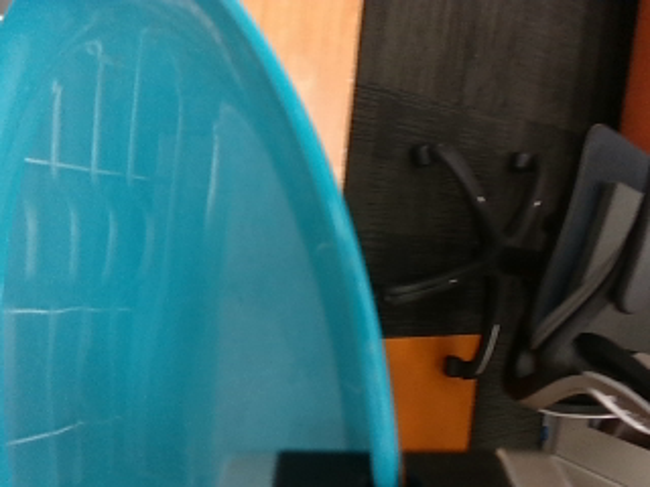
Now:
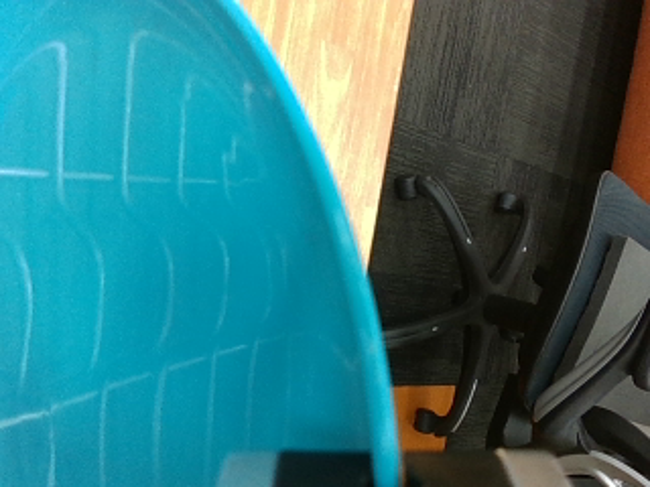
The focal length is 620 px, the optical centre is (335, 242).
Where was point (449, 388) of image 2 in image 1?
[474, 337]
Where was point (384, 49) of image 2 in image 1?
[336, 54]
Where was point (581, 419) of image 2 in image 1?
[573, 343]
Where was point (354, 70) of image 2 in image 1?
[314, 70]
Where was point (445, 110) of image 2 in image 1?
[455, 80]
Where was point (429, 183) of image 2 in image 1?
[442, 150]
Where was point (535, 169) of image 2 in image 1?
[548, 128]
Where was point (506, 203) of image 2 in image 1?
[520, 162]
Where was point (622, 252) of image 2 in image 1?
[614, 196]
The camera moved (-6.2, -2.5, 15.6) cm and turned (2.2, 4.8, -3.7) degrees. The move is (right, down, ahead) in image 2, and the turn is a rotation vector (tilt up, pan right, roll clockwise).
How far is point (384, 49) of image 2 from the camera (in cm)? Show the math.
In image 1: (336, 54)
Lens distortion: small
Without the rotation = (336, 54) rotated by (-2.2, -4.8, 3.7) degrees = (296, 78)
Disparity in x = 296 - 384 = -88 px
Pixels from centre = 296 - 335 = -39 px
Depth = (focal length * move right - pixels from centre * move ahead) / disparity = (620 * (-6.2) - (-39) * 15.6) / (-88) = (-3844 - (-608.4)) / (-88) = -3235.6 / (-88) = 36.8 cm
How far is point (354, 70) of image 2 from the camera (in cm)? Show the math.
In image 1: (314, 70)
Lens distortion: small
Without the rotation = (314, 70) rotated by (-2.2, -4.8, 3.7) degrees = (273, 92)
Disparity in x = 273 - 354 = -81 px
Pixels from centre = 273 - 335 = -62 px
Depth = (focal length * move right - pixels from centre * move ahead) / disparity = (620 * (-6.2) - (-62) * 15.6) / (-81) = (-3844 - (-967.2)) / (-81) = -2876.8 / (-81) = 35.5 cm
